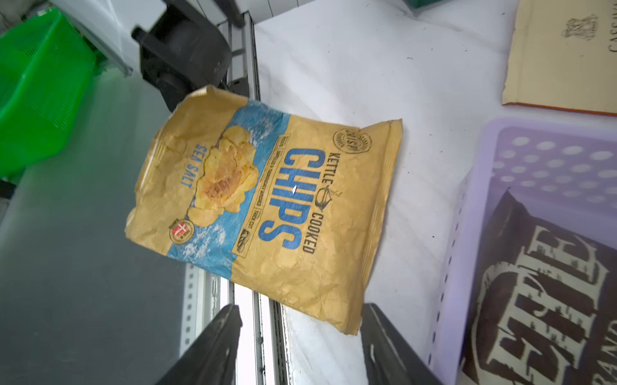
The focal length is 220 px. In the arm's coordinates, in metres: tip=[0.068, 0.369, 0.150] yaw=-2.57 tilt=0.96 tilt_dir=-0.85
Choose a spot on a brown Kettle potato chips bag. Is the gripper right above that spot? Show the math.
Brown Kettle potato chips bag: at (262, 189)
Where the gripper would land: (328, 313)
Gap right in the image ≈ -0.071 m
Gap up in the image ≈ 0.121 m
Image right, in the arm's axes = (cos(yaw), sin(yaw)) = (cos(-2.57), sin(-2.57)) = (-0.841, -0.541)
Image up, in the arm's axes = (-sin(yaw), cos(yaw)) = (0.541, -0.841)
Move = gap right · image right + gap up · image up = -0.071 · (-0.841, -0.541) + 0.121 · (0.541, -0.841) = (0.125, -0.063) m
Target = tip + move = (0.068, 0.369) + (0.125, -0.063) = (0.193, 0.306) m
Length of the move = √(0.125² + (-0.063)²) = 0.140 m
Lined up (within 0.02 m)? 0.140 ≥ 0.02, so no
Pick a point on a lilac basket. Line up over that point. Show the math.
Lilac basket: at (553, 162)
Where the gripper would land: (328, 313)
Gap right in the image ≈ 0.189 m
Gap up in the image ≈ 0.102 m
Image right, in the arm's axes = (cos(yaw), sin(yaw)) = (cos(-2.57), sin(-2.57)) = (-0.841, -0.541)
Image up, in the arm's axes = (-sin(yaw), cos(yaw)) = (0.541, -0.841)
Move = gap right · image right + gap up · image up = 0.189 · (-0.841, -0.541) + 0.102 · (0.541, -0.841) = (-0.104, -0.188) m
Target = tip + move = (0.068, 0.369) + (-0.104, -0.188) = (-0.036, 0.181) m
Length of the move = √((-0.104)² + (-0.188)²) = 0.215 m
Lined up to begin with (within 0.02 m)? 0.215 ≥ 0.02, so no
